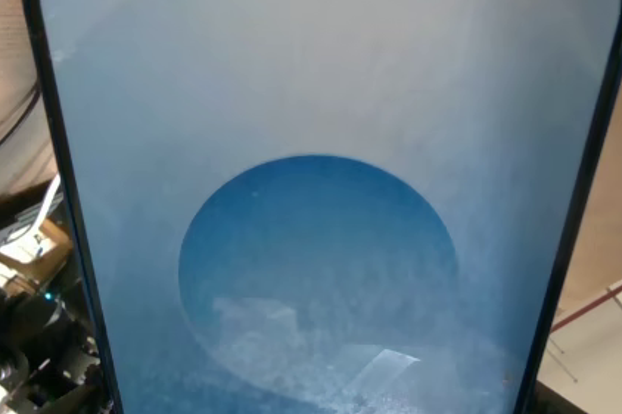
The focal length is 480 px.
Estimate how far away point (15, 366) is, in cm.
44.1
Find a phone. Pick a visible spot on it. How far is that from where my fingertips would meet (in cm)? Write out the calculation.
Where the fingertips would meet: at (312, 402), depth ≈ 9.5 cm
Phone: at (329, 123), depth ≈ 6.6 cm
Forward = object depth - fingertip depth = 6.6 - 9.5 = -2.9 cm
Right of the fingertips ≈ 0.3 cm
Down from the fingertips ≈ -4.9 cm
Total distance = sqrt(forward^2 + right^2 + down^2) = sqrt((-2.9)^2 + 0.3^2 + (-4.9)^2) = 5.7 cm
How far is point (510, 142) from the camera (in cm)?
6.6
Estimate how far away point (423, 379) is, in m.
0.081
